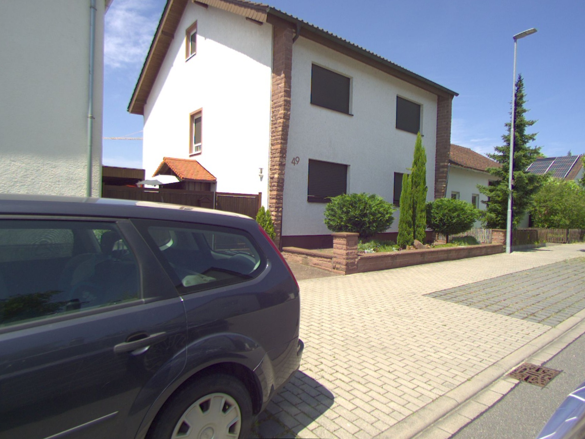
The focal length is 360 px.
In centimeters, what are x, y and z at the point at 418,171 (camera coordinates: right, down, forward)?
(430, -158, 1243)

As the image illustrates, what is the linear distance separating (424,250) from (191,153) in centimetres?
947

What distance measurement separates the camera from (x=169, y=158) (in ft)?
53.9

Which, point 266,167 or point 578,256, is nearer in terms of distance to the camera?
point 266,167

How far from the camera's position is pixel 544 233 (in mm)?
17024

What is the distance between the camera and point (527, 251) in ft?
46.7

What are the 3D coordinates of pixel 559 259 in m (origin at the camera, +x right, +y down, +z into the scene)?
(8.93, 1.27, 12.20)

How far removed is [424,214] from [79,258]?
11624 millimetres

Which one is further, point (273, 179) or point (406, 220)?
point (406, 220)

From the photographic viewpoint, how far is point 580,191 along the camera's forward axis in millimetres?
25734

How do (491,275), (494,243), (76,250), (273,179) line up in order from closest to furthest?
(76,250) < (491,275) < (273,179) < (494,243)

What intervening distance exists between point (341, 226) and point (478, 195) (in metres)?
12.6

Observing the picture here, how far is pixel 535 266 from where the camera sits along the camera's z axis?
10310mm

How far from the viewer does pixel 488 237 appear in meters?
14.7

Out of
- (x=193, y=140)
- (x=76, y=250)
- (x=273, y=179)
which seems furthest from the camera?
(x=193, y=140)

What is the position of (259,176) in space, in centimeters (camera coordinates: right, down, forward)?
(-100, -125, 1084)

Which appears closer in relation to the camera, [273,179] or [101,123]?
[101,123]

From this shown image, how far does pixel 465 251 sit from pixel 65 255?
11683 millimetres

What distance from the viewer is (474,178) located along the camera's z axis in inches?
735

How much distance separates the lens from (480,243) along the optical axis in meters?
13.4

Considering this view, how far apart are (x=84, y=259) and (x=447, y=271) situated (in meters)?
8.52

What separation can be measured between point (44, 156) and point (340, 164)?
852 centimetres

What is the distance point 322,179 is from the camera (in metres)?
12.0
